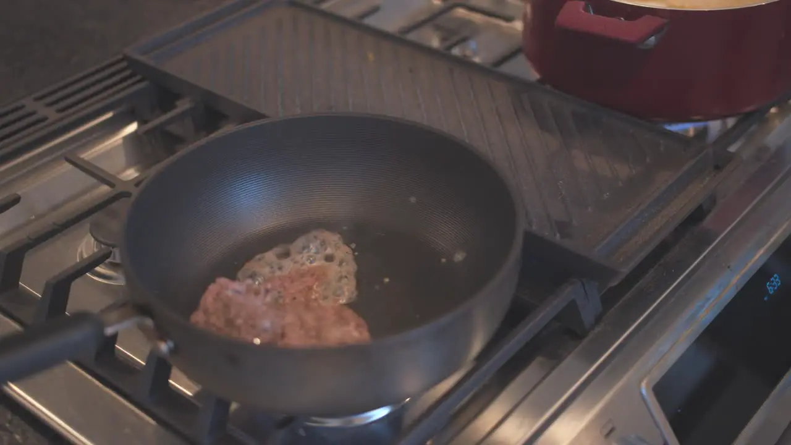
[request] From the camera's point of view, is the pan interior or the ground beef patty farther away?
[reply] The pan interior is the farther one.
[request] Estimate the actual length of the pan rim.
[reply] Roughly 24.6cm.
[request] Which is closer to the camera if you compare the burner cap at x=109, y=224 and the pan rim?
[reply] The pan rim, I think.
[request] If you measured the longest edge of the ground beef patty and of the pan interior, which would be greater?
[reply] I think the pan interior.
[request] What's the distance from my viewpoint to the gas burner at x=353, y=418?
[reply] About 78.5cm.
